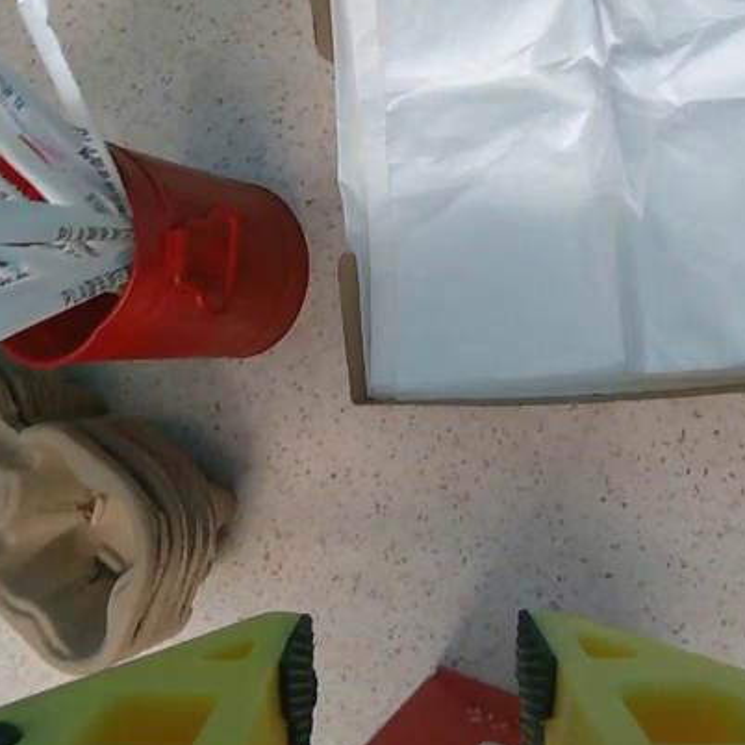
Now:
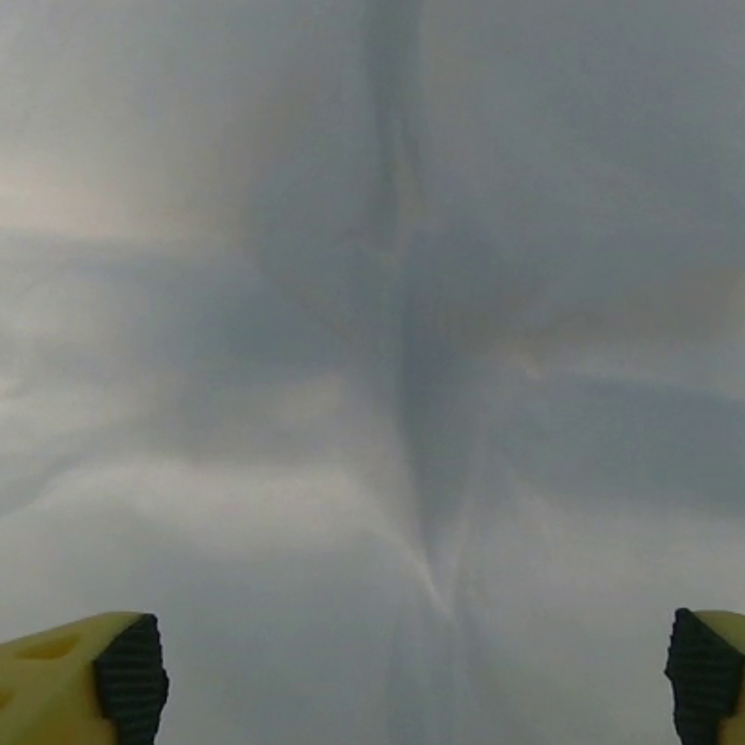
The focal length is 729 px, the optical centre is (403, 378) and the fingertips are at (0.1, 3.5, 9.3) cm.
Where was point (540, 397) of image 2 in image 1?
[680, 112]
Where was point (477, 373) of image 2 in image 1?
[648, 105]
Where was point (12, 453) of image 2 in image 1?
[436, 190]
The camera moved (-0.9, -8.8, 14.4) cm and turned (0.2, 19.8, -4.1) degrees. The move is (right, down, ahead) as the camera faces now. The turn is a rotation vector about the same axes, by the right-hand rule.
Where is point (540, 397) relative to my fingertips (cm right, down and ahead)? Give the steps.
Same point in image 1: (680, 112)
Lens distortion: small
Corrected for the turn = (680, 112) rotated by (-0.2, -19.8, 4.1) degrees = (432, 143)
Shift in y = 143 - 397 = -254 px
Pixels from centre = 143 - 378 = -235 px
Depth = (focal length × move down - pixels from centre × move ahead) / shift = (729 × (-8.8) - (-235) × 14.4) / (-254) = (-6415.2 - (-3384)) / (-254) = -3031.2 / (-254) = 11.9 cm
Right of the camera = (x - centre x) × depth / focal length = (540 - 403) × 11.9 / 729 = 2.2 cm
Down from the camera = (y - centre y) × depth / focal length = (397 - 378) × 11.9 / 729 = 0.3 cm
Offset = (right, down, depth) - fingertips = (2.2, 0.3, 11.9) - (0.1, 3.5, 9.3) = (2.1, -3.2, 2.6) cm
Is that point where the fingertips would close? no
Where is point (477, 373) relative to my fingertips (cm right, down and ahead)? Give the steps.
Same point in image 1: (648, 105)
Lens distortion: small
Corrected for the turn = (648, 105) rotated by (-0.2, -19.8, 4.1) degrees = (405, 131)
Shift in y = 131 - 373 = -242 px
Pixels from centre = 131 - 378 = -247 px
Depth = (focal length × move down - pixels from centre × move ahead) / shift = (729 × (-8.8) - (-247) × 14.4) / (-242) = (-6415.2 - (-3556.8)) / (-242) = -2858.4 / (-242) = 11.8 cm
Right of the camera = (x - centre x) × depth / focal length = (477 - 403) × 11.8 / 729 = 1.2 cm
Down from the camera = (y - centre y) × depth / focal length = (373 - 378) × 11.8 / 729 = -0.1 cm
Offset = (right, down, depth) - fingertips = (1.2, -0.1, 11.8) - (0.1, 3.5, 9.3) = (1.1, -3.6, 2.5) cm
Is that point where the fingertips would close? no
